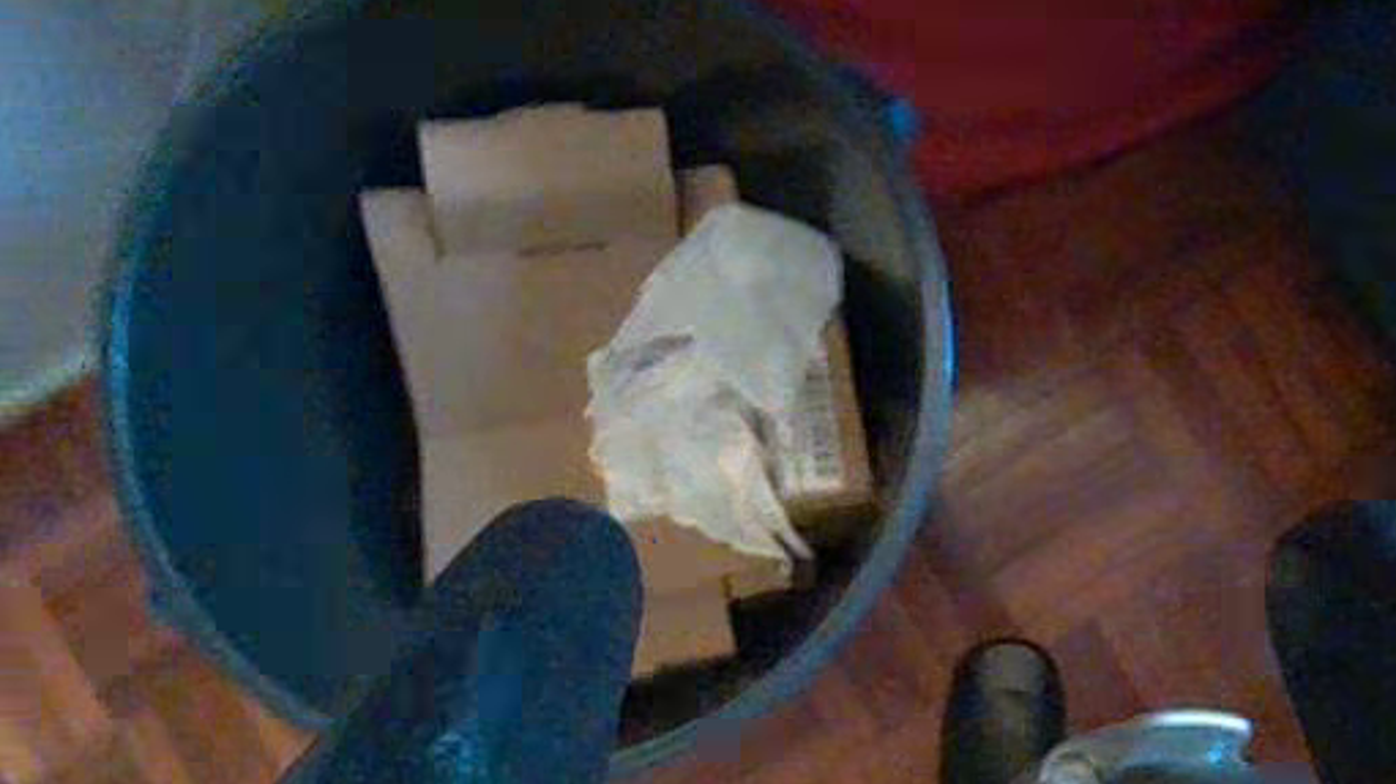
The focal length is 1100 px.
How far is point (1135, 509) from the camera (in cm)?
64.7
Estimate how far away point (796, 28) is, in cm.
42.4
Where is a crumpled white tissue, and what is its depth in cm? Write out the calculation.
Position in the image: (717, 378)
Edge pixels: (686, 528), (737, 204)
Size in the image = √((737 - 686)² + (528 - 204)²) = 328 px
Real size ≈ 14.9 cm
Depth = focal length × real size / size in the image = 1100 × 14.9 / 328 = 50.0 cm
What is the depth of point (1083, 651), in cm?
64.2
